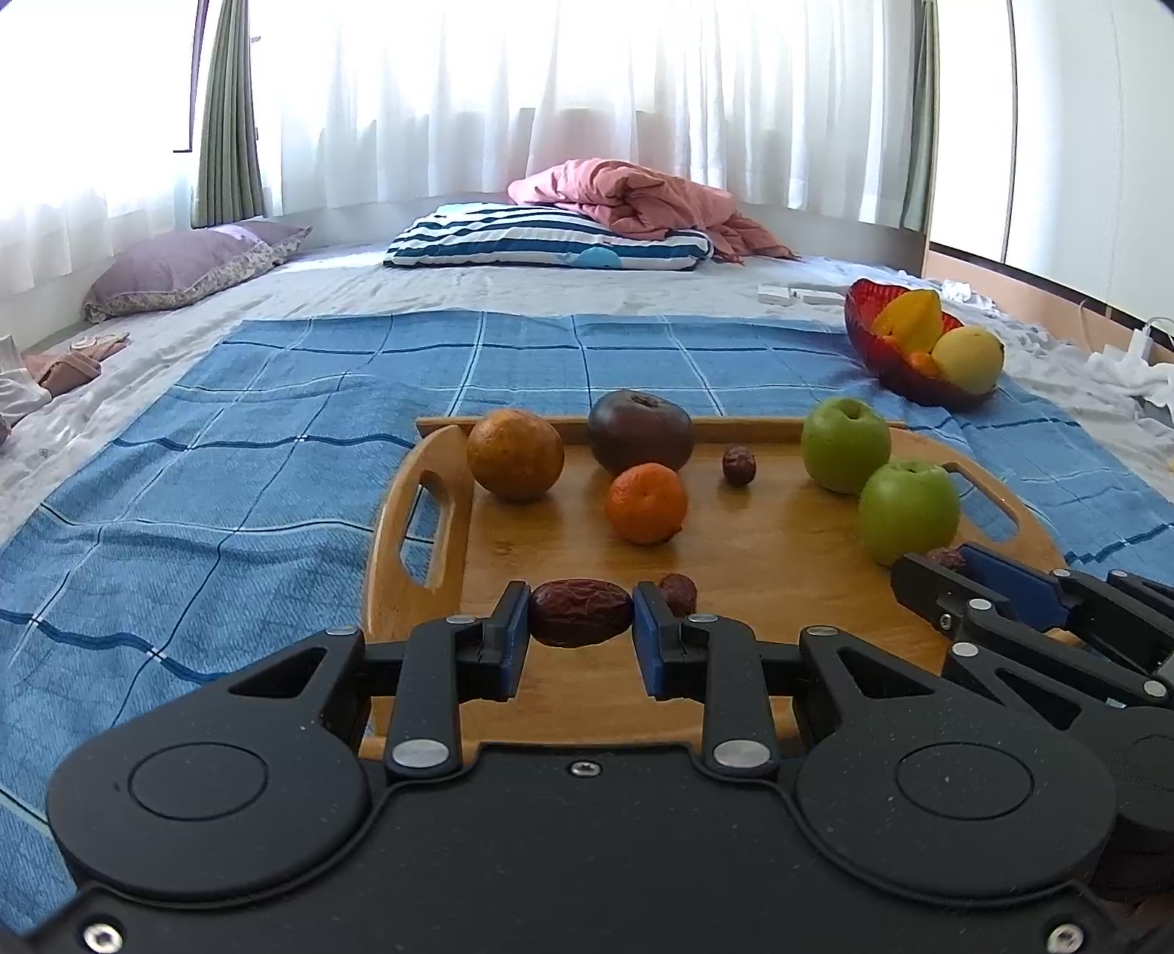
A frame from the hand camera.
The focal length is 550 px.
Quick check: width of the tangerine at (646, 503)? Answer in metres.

~0.042 m

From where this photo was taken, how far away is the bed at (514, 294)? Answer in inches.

~33.5 in

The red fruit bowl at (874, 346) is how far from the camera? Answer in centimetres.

~53.0 cm

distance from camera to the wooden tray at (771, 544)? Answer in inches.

~11.1 in

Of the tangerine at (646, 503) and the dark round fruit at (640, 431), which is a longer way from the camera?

the dark round fruit

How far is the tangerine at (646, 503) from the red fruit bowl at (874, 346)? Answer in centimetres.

~41.7 cm

